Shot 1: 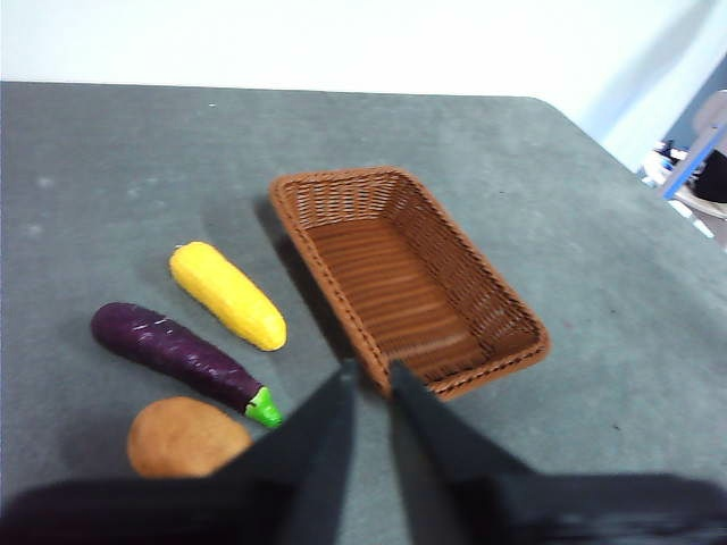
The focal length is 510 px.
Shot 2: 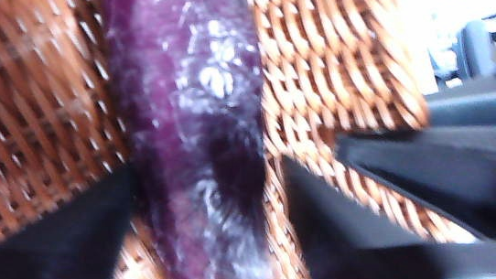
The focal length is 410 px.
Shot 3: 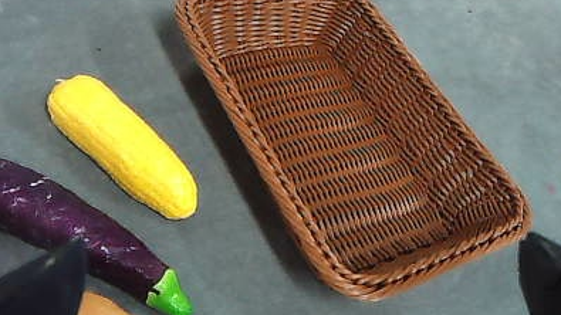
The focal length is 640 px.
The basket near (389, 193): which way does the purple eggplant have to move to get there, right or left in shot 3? right
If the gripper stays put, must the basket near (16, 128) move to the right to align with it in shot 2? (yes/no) Yes.
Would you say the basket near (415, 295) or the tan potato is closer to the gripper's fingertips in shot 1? tan potato
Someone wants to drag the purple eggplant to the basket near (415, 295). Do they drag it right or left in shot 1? right
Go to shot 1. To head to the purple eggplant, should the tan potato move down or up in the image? up
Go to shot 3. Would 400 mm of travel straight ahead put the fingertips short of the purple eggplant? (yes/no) No.
